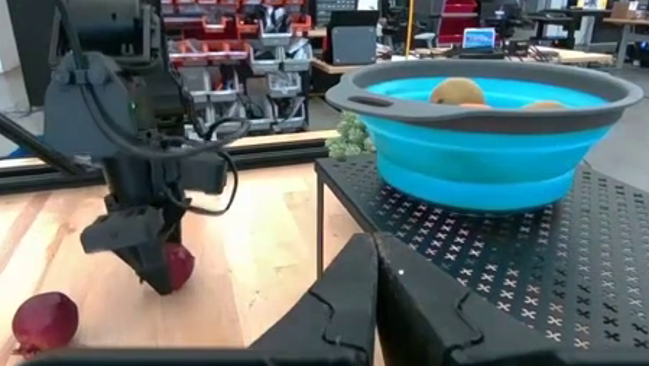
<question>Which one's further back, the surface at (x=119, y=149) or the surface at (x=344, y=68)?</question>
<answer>the surface at (x=344, y=68)</answer>
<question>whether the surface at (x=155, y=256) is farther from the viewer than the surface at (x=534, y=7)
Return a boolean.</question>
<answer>false</answer>
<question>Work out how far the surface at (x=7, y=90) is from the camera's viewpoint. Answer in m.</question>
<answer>3.97 metres</answer>
